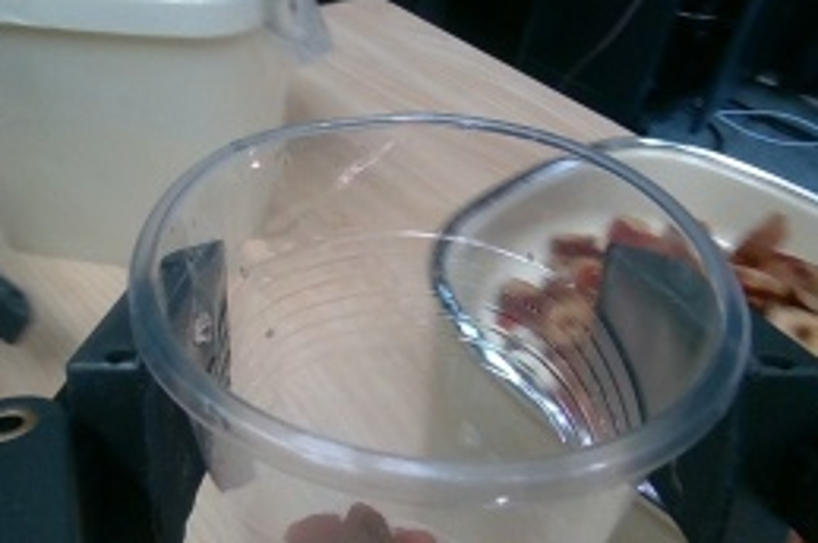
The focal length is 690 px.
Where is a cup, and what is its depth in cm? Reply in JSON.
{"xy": [393, 235], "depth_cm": 13.0}
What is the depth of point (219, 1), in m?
0.26
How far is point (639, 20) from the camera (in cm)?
141.4
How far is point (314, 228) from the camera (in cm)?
12.3
